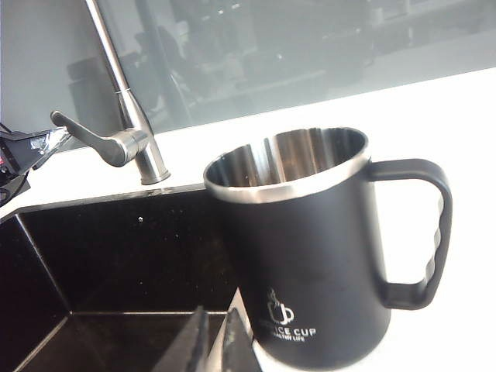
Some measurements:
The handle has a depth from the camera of 15.3 centimeters.
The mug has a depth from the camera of 15.3 centimeters.
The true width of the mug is 10.2 centimeters.
